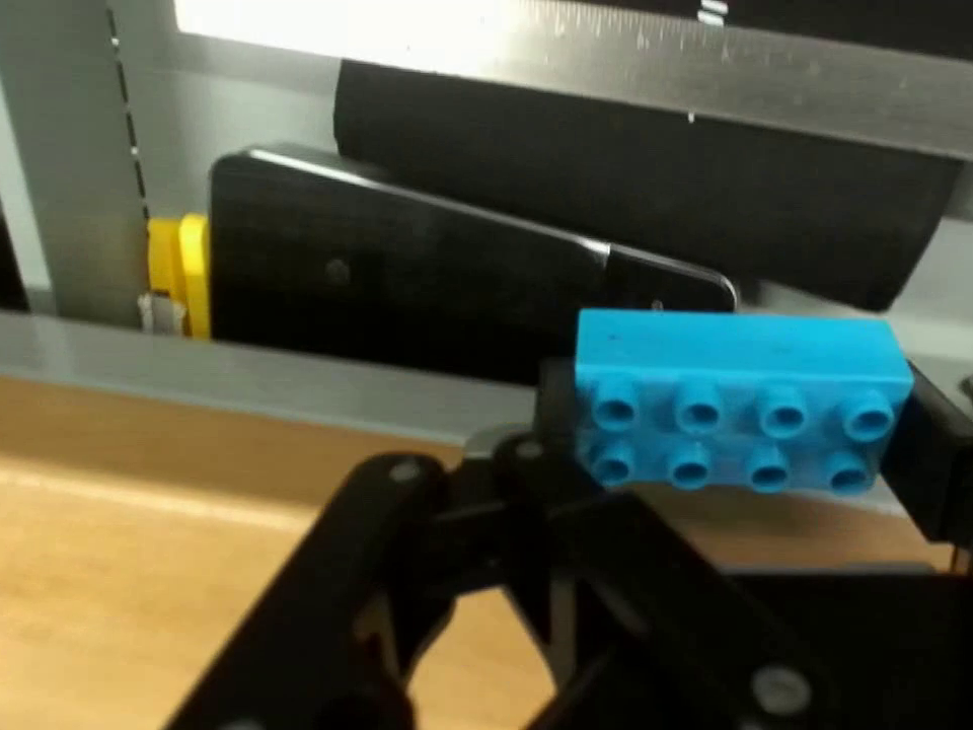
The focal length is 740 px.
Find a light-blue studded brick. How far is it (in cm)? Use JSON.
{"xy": [728, 398], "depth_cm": 14.8}
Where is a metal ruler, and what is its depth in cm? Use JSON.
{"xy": [962, 110], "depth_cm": 20.0}
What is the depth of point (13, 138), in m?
0.228
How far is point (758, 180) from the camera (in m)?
0.250
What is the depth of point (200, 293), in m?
0.295
